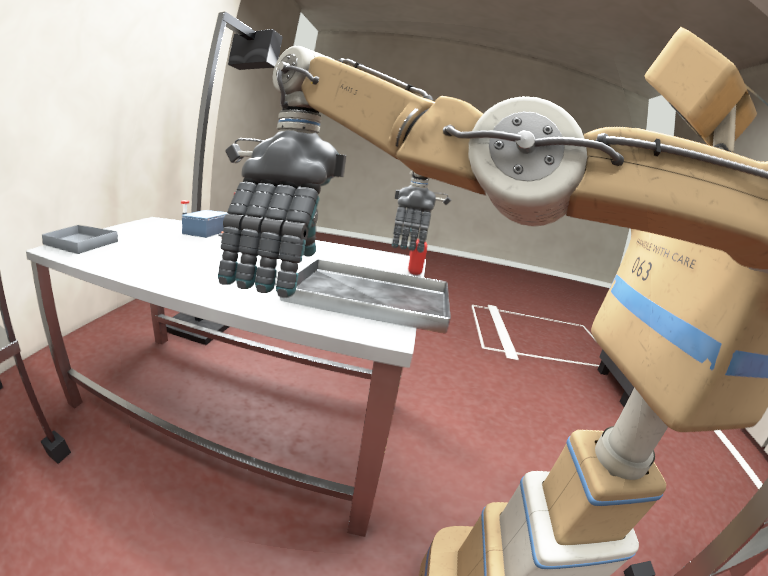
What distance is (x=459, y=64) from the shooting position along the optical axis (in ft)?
17.387

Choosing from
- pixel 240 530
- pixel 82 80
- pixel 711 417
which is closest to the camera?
pixel 711 417

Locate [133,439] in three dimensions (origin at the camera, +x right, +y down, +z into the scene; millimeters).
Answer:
(-1176, 711, 1180)

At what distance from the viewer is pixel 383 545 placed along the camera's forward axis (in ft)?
3.301

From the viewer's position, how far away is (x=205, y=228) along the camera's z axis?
1414 millimetres

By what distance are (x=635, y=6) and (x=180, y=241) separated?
517.9cm

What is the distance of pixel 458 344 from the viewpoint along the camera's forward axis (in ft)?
8.806

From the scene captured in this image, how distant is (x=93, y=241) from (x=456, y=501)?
1.897 m

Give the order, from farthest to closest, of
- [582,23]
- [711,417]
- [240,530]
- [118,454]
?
1. [582,23]
2. [118,454]
3. [240,530]
4. [711,417]

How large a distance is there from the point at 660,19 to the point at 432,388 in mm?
5066

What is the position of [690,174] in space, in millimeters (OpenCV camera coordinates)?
(234, -87, 174)

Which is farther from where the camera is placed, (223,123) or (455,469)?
(223,123)

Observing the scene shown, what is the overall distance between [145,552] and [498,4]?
6194 millimetres

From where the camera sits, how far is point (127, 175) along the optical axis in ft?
6.868

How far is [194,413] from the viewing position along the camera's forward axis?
4.825 ft

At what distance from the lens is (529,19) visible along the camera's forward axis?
3.645m

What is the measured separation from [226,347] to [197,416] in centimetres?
70.9

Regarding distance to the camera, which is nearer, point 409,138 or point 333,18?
point 409,138

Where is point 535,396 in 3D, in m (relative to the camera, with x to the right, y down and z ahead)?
(1.028, 0.736, 2.072)

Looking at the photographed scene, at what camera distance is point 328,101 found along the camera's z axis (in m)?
0.351

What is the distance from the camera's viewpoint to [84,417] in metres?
1.167

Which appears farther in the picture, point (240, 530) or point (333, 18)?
point (333, 18)

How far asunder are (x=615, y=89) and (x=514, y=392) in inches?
259.44
